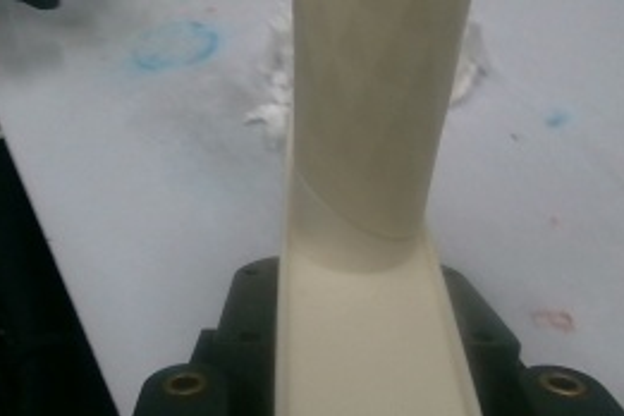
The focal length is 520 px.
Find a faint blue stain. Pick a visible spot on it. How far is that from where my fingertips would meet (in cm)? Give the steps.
Where the fingertips would meet: pixel (343, 316), depth ≈ 11.2 cm
Faint blue stain: pixel (178, 44), depth ≈ 29.9 cm
Forward = object depth − fingertip depth = 29.9 − 11.2 = 18.7 cm
Right of the fingertips ≈ -8.1 cm
Down from the fingertips ≈ -14.6 cm
Total distance = √(forward² + right² + down²) = √(18.7² + (-8.1)² + (-14.6)²) = 25.1 cm
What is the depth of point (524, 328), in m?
0.189
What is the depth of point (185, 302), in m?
0.210
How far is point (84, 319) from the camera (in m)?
0.211
